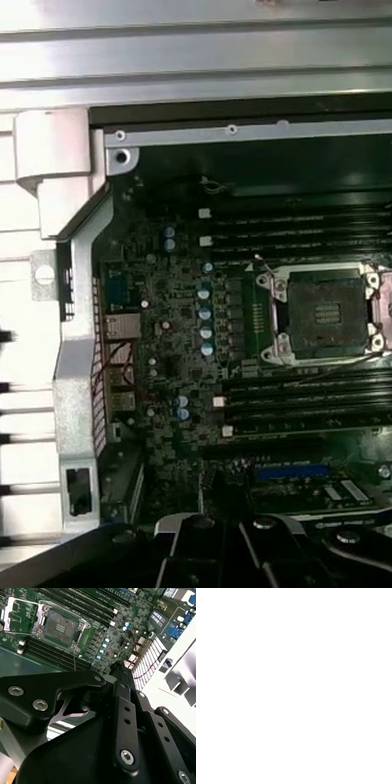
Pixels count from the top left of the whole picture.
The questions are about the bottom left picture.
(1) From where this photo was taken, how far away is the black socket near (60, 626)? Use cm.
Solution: It's roughly 33.6 cm from the lens.
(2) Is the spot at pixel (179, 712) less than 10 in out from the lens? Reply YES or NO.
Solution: NO
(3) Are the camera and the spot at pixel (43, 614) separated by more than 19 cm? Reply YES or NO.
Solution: YES
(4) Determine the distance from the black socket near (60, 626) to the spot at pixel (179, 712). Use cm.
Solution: About 36.9 cm apart.
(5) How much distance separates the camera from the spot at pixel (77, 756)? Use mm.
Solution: The camera is 66 mm from the spot at pixel (77, 756).
